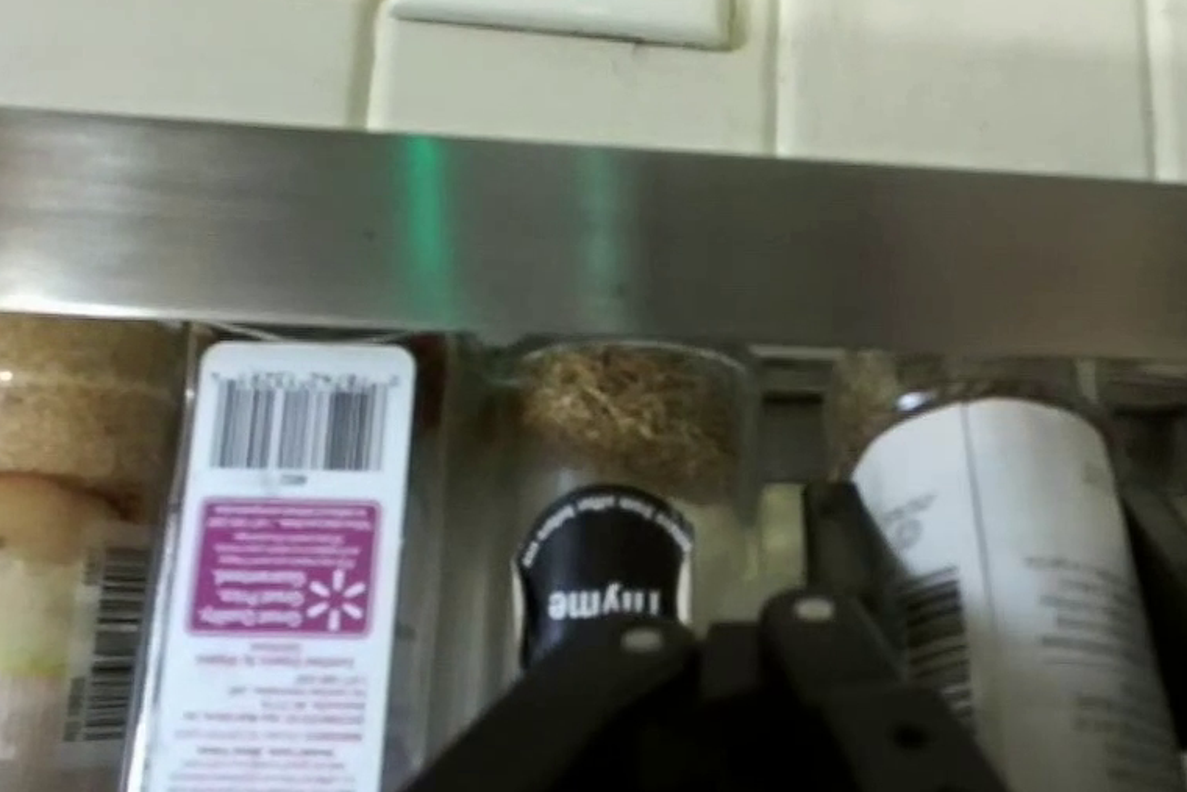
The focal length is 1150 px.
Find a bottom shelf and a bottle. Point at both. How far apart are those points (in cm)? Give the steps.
Bottom shelf: pixel (697, 221), depth ~ 13.9 cm
Bottle: pixel (1064, 622), depth ~ 13.6 cm
Offset across the image ~ 6.5 cm
Depth offset = 13.9 - 13.6 = 0.3 cm
Straight-line distance = sqrt(offset across the image**2 + depth offset**2) = sqrt(6.5**2 + 0.3**2) = 6.5 cm
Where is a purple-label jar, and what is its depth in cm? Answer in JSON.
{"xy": [295, 622], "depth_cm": 15.4}
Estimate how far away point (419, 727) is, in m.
0.15
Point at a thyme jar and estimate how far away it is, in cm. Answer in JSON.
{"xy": [608, 574], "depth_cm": 16.0}
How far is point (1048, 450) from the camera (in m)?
0.15
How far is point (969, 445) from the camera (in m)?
0.15
